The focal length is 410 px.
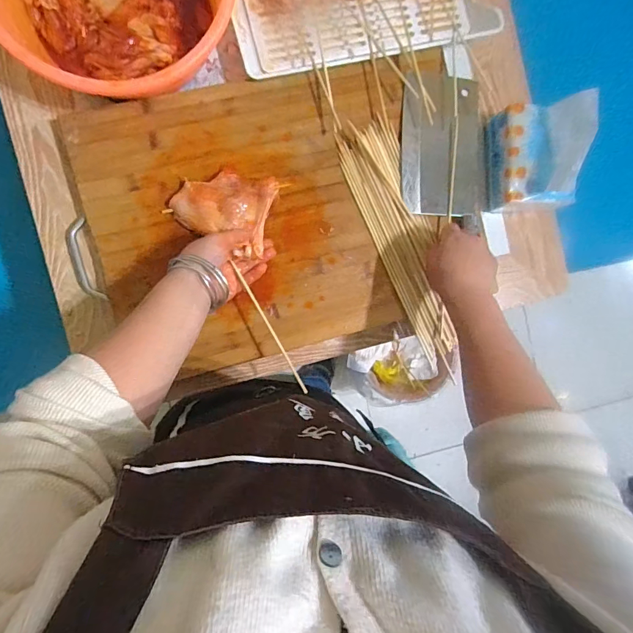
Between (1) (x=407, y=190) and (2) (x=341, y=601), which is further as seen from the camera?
(1) (x=407, y=190)

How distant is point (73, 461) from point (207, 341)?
0.866 ft

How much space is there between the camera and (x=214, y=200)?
48.5cm

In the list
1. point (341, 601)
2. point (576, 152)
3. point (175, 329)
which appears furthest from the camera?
point (576, 152)

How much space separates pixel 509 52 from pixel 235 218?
18.29 inches

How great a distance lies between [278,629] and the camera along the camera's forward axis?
0.16 meters

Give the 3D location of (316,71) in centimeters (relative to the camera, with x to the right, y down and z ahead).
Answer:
(0.0, -30.5, 51.5)

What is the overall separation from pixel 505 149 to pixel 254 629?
59.2 centimetres

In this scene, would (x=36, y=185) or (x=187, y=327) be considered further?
(x=36, y=185)

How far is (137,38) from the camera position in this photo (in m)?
0.49

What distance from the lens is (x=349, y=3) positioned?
542 mm

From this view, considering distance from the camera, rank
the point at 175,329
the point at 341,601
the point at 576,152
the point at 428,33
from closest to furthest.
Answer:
the point at 341,601
the point at 175,329
the point at 576,152
the point at 428,33

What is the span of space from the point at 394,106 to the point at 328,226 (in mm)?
181

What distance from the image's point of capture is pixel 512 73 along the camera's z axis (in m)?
0.59

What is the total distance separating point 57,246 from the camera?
1.712 ft

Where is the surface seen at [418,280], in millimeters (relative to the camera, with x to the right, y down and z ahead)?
(134, -48, 539)

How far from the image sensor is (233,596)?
16.0 centimetres

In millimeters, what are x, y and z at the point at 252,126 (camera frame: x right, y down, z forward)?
(-81, -237, 515)

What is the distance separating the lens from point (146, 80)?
0.43 meters

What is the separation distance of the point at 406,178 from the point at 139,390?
1.368 ft

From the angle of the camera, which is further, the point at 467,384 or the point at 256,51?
the point at 256,51

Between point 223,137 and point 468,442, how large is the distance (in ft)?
1.47

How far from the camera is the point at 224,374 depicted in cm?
54.7
